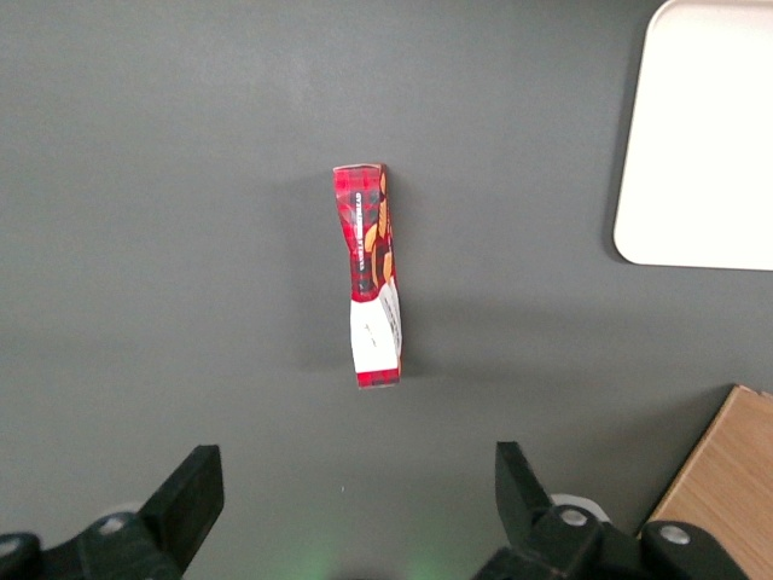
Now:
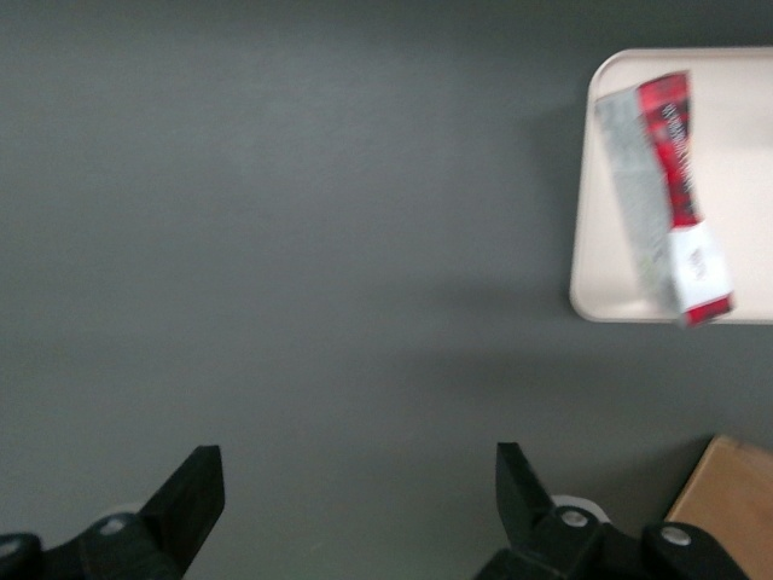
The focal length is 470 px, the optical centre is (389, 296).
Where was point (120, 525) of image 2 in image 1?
on the gripper
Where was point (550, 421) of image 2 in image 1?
[581, 364]
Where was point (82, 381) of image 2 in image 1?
[114, 310]
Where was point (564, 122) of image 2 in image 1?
[618, 65]
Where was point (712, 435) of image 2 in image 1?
[732, 383]
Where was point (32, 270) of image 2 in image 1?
[68, 191]
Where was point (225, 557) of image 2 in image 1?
[249, 496]
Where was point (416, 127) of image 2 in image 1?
[473, 61]
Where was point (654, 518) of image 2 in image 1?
[672, 463]
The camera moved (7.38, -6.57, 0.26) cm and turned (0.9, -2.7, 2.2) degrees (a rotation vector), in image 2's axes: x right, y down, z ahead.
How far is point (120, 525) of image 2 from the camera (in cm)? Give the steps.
Same point in image 1: it moves with the camera, so can't triangulate
Estimated depth ≈ 10.3 cm
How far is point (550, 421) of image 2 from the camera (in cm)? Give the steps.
Same point in image 1: (581, 364)
Lens distortion: small
With the camera's turn undone = (581, 364) rotated by (-0.9, 2.7, -2.2) degrees = (611, 365)
Disparity in x = 611 − 550 = 61 px
Pixels from centre = 611 − 389 = 222 px
Depth = (focal length × move right − pixels from centre × move ahead) ÷ disparity = (470 × 7.38 − 222 × 0.26) ÷ 61 = (3468.6 − 57.72) ÷ 61 = 3410.88 ÷ 61 = 55.9 cm
